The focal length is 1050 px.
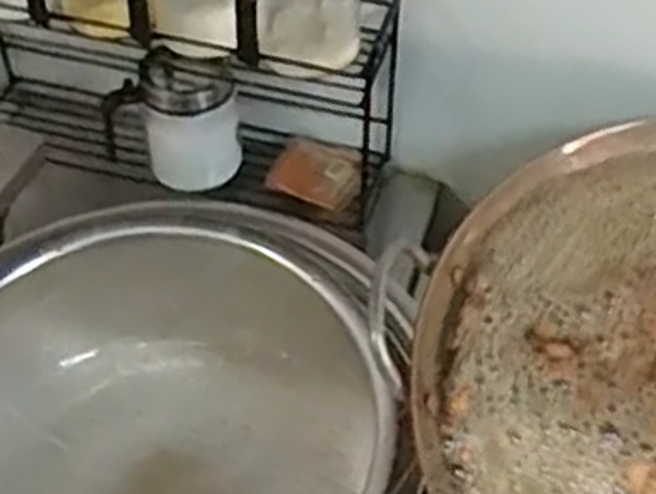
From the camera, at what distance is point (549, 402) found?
23.14 inches

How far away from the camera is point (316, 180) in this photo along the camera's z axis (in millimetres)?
874

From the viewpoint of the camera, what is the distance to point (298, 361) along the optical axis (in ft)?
2.38

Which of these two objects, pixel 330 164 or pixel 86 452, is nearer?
pixel 86 452

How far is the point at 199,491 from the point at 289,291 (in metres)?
0.15

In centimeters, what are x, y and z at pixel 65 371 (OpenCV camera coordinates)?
(-17.5, 8.3, 72.3)

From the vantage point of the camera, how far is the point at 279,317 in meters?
0.74

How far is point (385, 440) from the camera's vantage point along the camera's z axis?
63.1 cm

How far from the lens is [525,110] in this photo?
36.31 inches

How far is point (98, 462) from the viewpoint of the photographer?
70.4 centimetres

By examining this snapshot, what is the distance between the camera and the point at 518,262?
652mm

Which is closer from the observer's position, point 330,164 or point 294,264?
point 294,264

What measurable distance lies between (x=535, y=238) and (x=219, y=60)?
0.29 m

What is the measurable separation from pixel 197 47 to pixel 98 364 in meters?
0.25

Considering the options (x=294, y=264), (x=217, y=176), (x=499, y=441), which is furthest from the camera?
(x=217, y=176)

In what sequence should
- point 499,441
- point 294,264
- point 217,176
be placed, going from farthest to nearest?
point 217,176 → point 294,264 → point 499,441

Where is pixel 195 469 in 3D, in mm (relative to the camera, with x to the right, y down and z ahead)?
(-87, 146, 708)

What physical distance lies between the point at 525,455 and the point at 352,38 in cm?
34.8

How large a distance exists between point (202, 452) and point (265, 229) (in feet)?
0.51

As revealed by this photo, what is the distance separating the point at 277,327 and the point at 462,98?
0.30 m

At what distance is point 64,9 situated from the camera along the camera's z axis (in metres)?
0.81

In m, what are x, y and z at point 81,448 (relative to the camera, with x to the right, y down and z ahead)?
(-0.161, 0.132, 0.709)
